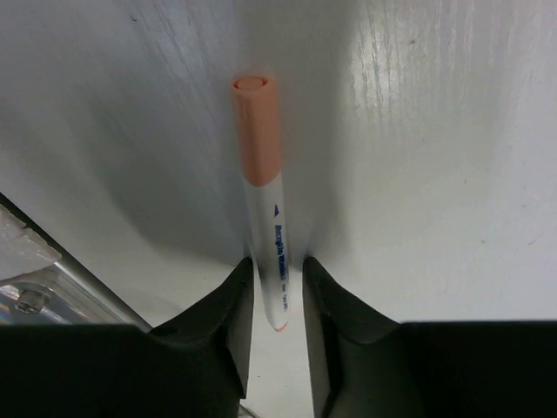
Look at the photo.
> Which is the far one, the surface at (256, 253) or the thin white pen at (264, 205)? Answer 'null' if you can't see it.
The surface at (256, 253).
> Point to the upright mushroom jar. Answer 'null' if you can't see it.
null
